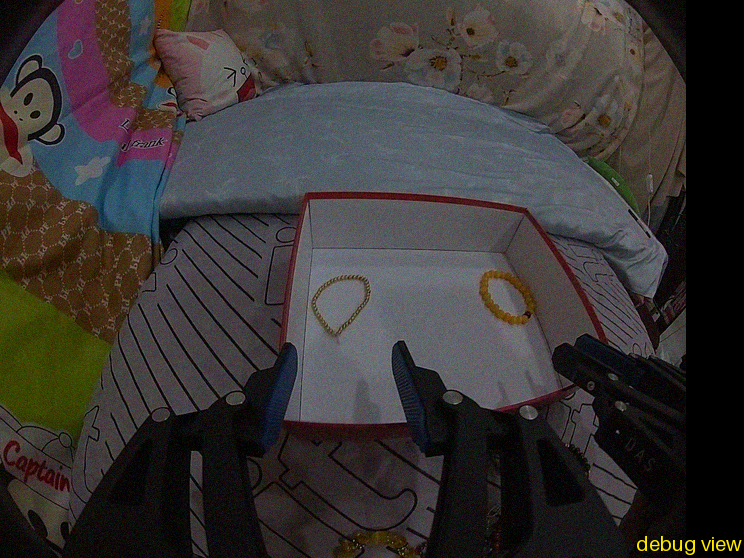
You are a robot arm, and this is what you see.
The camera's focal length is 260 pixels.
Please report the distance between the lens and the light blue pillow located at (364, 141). 388 millimeters.
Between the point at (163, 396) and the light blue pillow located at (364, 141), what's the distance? 427 millimeters.
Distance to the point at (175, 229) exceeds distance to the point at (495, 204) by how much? 79 millimeters.
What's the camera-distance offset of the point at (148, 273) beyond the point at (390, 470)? 128 millimeters.
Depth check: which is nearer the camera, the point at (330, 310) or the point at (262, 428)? The point at (262, 428).
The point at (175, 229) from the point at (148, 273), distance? 77 millimeters.
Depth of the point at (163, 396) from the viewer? 153 millimeters.
